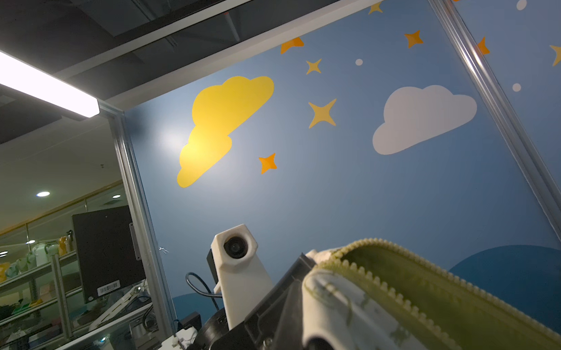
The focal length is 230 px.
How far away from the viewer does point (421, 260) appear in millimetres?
102

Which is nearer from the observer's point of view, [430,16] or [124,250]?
[430,16]

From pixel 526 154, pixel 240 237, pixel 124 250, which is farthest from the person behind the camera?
pixel 124 250

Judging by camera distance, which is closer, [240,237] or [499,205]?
[240,237]

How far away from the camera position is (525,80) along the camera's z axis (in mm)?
499

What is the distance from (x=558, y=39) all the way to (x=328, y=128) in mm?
513

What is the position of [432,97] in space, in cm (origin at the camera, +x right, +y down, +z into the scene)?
(44.3, -21.1, 62.0)

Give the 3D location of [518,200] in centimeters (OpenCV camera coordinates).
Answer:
(63.5, 6.6, 55.9)

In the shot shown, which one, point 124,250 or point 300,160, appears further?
point 124,250

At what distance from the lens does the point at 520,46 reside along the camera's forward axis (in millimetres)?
481

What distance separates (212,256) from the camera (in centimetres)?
21.9

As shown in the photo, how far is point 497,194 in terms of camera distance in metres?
0.569

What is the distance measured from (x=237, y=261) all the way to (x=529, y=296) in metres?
0.768

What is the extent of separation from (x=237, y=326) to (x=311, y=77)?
64.6 centimetres

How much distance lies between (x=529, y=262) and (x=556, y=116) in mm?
344

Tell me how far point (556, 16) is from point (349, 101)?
1.457 ft

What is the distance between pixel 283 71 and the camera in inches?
27.31

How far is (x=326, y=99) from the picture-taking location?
0.664 meters

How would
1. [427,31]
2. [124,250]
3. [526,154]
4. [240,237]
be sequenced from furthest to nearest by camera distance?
[124,250] > [427,31] > [526,154] > [240,237]

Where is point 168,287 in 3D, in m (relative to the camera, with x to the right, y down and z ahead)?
(-0.299, 0.282, 0.666)

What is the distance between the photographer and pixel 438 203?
589 mm

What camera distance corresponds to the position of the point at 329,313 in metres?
0.073

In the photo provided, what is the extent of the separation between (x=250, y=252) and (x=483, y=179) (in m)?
0.688
